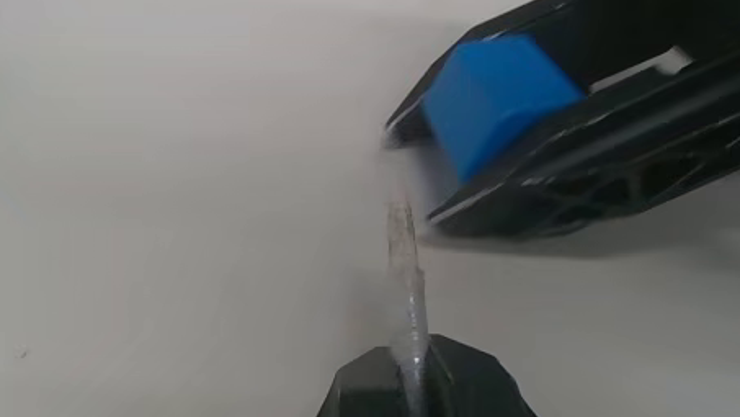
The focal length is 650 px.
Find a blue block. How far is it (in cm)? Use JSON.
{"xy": [495, 85], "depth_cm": 13.1}
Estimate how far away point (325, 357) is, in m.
0.120
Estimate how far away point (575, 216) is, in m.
0.132
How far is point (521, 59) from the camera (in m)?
0.137
